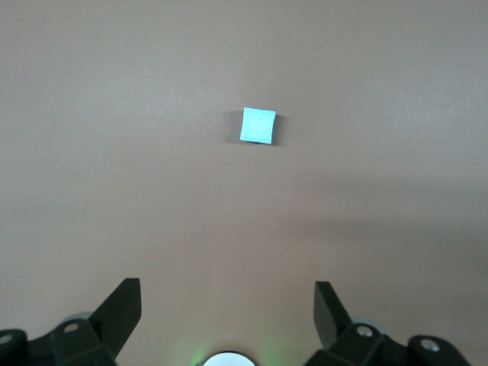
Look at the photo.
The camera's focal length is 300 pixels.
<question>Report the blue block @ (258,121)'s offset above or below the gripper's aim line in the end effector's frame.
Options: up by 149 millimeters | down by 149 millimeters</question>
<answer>up by 149 millimeters</answer>
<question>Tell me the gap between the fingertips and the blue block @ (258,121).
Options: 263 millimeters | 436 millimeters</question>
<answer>436 millimeters</answer>
